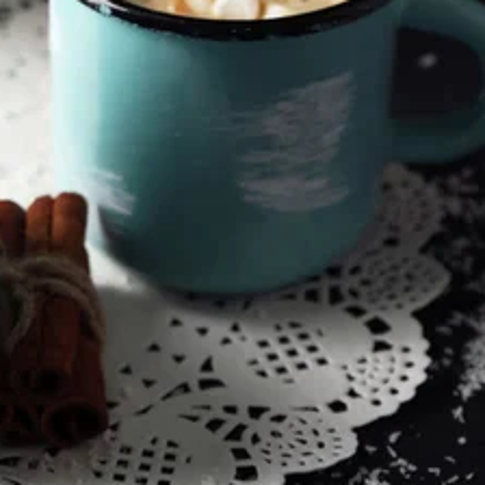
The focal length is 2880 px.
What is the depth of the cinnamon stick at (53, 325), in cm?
62.6
